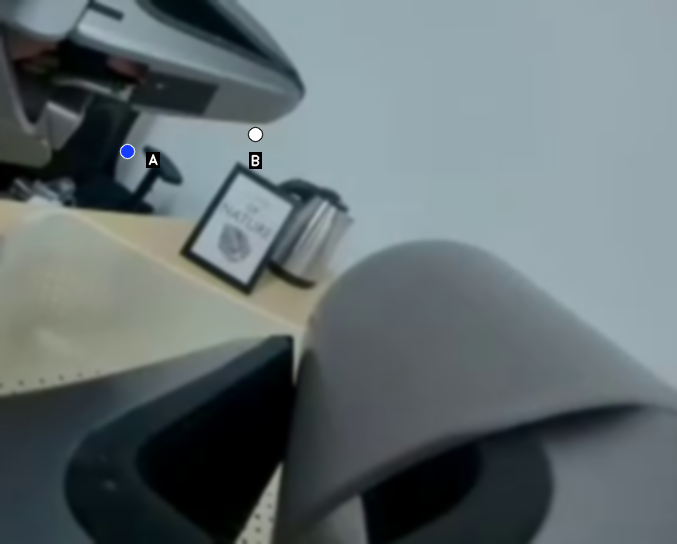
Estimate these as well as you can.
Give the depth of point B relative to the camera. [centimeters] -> 119.7 cm
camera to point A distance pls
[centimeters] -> 138.7 cm
